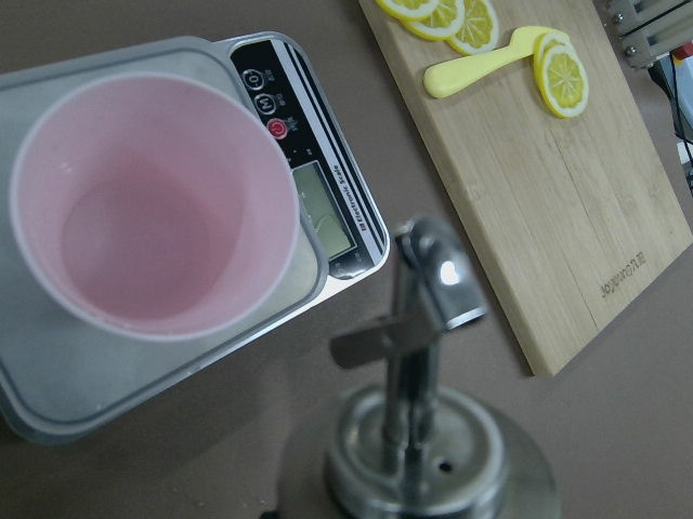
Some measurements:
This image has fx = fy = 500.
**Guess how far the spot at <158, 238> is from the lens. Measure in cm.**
about 20.9 centimetres

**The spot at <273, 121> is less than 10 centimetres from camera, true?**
nope

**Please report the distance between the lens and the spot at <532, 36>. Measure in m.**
about 0.385 metres

